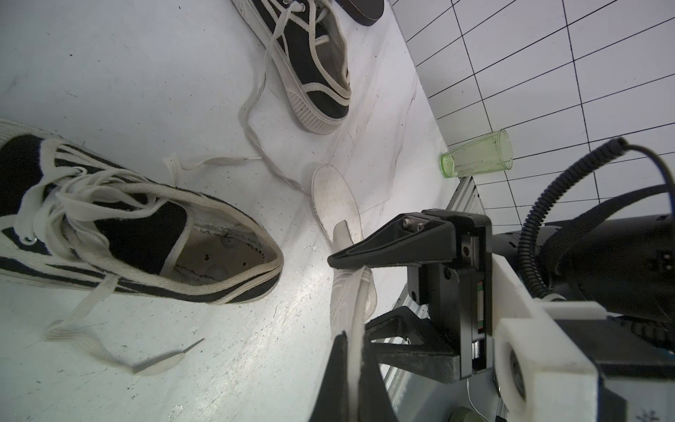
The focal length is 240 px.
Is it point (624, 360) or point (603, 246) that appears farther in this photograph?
point (603, 246)

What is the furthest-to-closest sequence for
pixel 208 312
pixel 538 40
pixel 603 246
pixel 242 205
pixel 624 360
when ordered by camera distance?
pixel 538 40, pixel 242 205, pixel 208 312, pixel 603 246, pixel 624 360

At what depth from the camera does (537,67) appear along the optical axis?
50.0cm

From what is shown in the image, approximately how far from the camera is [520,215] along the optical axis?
69.9cm

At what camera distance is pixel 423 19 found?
0.572m

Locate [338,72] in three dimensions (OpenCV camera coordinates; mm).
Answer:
(-11, -162, 295)

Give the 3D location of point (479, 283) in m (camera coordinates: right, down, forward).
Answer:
(0.085, 0.043, 0.151)

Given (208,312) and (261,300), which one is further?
(261,300)

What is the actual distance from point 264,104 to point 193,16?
104 millimetres

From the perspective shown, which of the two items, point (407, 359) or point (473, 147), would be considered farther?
point (473, 147)

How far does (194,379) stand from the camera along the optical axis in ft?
0.755

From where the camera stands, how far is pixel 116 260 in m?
0.144

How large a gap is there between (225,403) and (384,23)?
25.33 inches

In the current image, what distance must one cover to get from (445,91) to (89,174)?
2.299 ft

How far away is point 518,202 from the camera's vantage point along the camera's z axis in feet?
2.241

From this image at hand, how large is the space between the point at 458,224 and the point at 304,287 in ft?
0.733

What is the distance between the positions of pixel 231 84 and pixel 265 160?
90 millimetres

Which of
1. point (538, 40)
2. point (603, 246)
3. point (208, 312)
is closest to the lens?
point (603, 246)

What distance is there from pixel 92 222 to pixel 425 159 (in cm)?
54.7

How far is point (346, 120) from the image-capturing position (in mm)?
398

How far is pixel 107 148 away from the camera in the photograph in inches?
8.05

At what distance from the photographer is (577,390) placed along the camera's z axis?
7.4 cm

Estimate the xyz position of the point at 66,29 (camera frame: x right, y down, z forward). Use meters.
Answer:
(-0.231, -0.140, 0.195)
